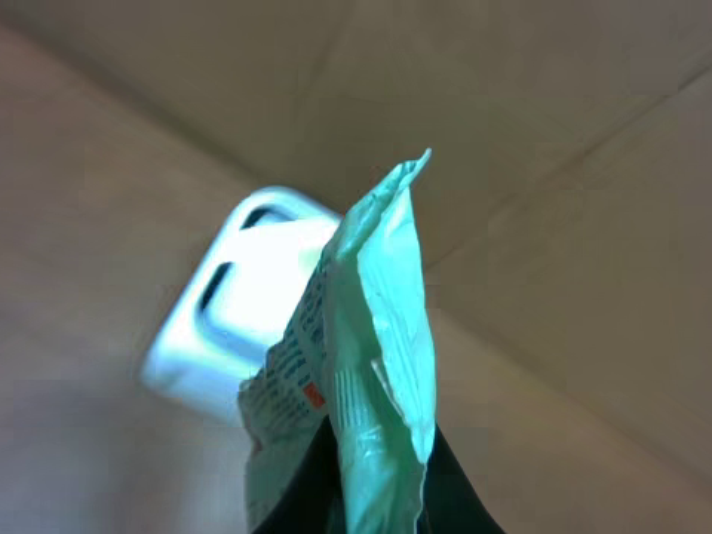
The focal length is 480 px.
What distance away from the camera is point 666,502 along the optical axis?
1.361 ft

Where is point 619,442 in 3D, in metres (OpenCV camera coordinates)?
(0.239, 0.160, 0.419)

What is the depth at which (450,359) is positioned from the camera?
38.7 cm

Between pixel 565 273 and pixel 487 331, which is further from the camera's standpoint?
pixel 487 331

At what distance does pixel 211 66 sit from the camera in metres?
0.309

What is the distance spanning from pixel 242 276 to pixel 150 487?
0.135 meters

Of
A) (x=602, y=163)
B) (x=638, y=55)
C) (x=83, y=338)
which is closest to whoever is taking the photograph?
(x=638, y=55)

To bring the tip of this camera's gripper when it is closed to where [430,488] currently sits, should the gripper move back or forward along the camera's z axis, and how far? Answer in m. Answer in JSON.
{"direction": "back", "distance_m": 0.030}

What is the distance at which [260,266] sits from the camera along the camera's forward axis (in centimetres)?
27.1

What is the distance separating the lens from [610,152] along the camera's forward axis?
0.762ft

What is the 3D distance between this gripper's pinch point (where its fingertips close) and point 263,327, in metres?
0.183

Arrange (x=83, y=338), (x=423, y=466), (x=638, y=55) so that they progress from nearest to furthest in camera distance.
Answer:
(x=423, y=466) → (x=638, y=55) → (x=83, y=338)

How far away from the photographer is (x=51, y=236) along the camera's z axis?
31.4 cm

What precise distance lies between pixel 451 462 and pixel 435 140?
23.0cm

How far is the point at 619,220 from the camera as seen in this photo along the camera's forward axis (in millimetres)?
260

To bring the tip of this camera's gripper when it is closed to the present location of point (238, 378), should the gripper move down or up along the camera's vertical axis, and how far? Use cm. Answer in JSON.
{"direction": "down", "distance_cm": 2.6}

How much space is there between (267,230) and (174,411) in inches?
5.07

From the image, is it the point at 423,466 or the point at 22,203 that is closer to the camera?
the point at 423,466

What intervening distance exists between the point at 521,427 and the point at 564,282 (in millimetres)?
141

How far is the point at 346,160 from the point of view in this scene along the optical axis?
321 millimetres

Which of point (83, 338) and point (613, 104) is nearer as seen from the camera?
point (613, 104)

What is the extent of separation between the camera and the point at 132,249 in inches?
12.96

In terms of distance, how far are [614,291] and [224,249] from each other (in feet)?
0.801

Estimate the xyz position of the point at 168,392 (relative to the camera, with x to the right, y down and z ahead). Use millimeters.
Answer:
(-115, 77, 304)

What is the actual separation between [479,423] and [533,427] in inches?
2.11

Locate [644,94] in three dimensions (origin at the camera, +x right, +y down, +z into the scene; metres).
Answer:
(0.129, -0.077, 0.205)

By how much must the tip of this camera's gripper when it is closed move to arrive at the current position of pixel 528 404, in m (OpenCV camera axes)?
(0.141, 0.082, 0.305)
